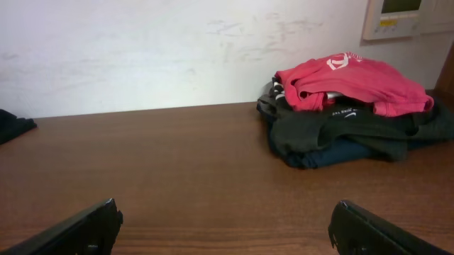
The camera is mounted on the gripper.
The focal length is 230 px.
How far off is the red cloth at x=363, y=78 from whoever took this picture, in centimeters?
37
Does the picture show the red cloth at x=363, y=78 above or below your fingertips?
above
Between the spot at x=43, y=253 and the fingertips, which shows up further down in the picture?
the spot at x=43, y=253
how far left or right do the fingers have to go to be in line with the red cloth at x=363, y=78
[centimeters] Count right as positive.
22
